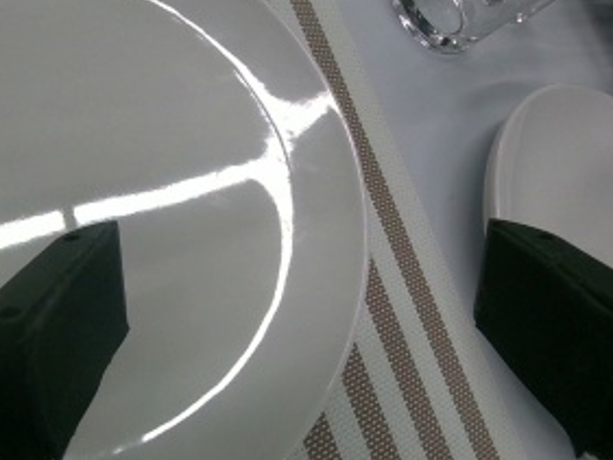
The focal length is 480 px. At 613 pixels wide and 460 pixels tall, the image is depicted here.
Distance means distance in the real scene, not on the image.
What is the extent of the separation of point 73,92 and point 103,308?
0.094 meters

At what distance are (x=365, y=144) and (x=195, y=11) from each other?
0.089 metres

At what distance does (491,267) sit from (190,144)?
0.358ft

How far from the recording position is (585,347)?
0.073 m

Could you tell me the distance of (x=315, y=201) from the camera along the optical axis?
0.572 ft

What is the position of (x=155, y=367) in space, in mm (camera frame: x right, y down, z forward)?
(-45, 40, 136)

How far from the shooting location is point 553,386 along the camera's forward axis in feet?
0.263

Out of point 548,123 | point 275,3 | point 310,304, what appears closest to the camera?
point 310,304

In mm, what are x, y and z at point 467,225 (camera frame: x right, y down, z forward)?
(75, -2, 232)

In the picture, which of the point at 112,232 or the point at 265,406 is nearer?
the point at 112,232

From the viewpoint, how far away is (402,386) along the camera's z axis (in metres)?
0.187

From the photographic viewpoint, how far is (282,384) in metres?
0.145

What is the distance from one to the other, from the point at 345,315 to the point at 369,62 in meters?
0.128

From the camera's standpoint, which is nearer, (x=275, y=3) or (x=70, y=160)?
(x=70, y=160)

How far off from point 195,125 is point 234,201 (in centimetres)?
3.1

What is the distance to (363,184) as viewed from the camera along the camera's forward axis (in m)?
0.177

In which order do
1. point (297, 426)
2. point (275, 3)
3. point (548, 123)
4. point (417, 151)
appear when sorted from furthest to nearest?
point (548, 123) → point (417, 151) → point (275, 3) → point (297, 426)

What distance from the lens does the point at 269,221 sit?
17.0 cm

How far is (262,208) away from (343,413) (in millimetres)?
78

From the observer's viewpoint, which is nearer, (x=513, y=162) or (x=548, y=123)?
(x=513, y=162)

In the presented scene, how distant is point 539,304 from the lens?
0.270 ft

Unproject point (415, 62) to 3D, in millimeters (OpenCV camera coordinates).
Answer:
(54, -85, 244)

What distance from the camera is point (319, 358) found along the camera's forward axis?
151 millimetres
